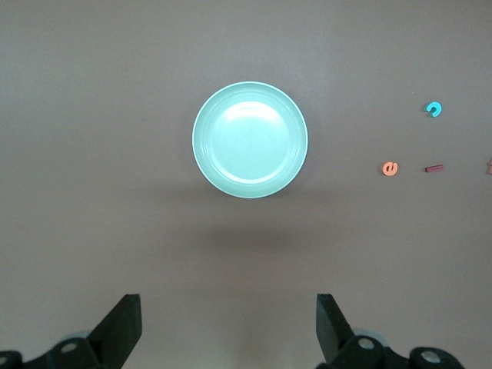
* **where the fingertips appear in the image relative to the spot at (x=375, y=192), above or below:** Below.
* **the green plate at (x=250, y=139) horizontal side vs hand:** Right.
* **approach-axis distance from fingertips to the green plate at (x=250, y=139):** 0.38 metres.
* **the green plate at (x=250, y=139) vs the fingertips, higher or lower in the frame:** Higher.
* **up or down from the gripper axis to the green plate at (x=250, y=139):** Up.
